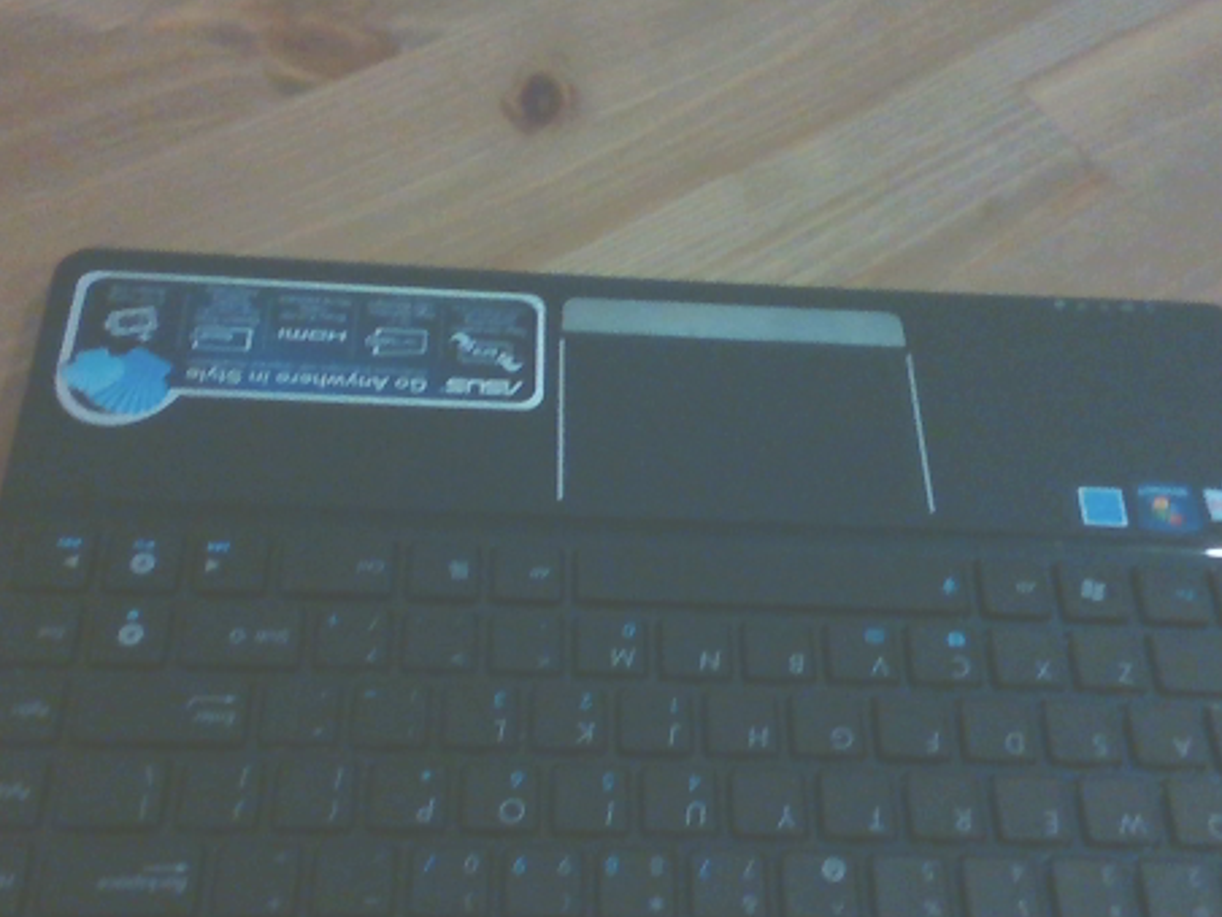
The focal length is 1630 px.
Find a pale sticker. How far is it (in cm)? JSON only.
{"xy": [304, 350], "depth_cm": 36.9}
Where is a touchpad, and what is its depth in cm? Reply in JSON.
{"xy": [736, 431], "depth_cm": 36.9}
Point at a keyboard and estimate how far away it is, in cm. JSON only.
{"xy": [663, 774], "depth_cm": 32.3}
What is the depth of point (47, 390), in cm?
35.8
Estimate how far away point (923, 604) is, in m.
0.350
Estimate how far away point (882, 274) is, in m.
0.425
